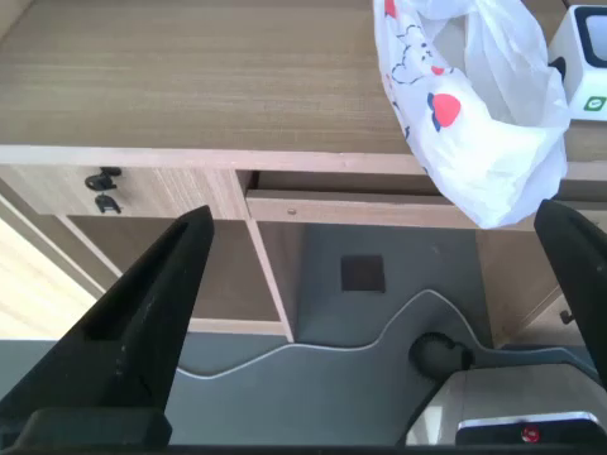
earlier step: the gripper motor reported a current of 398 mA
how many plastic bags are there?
just one

I wonder if point (606, 422) is further away from the camera than the bag at (478, 114).
yes

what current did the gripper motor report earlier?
the gripper motor reported 398 mA.

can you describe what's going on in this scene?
a white plastic bag with red fruit prints hangs over the front edge of a wooden desk, between two black gripper fingers. below the desk there's a grey floor with a pale cable running across it, and a silver and black device sits at the lower right.

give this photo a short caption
plastic bag at a wooden desk's edge

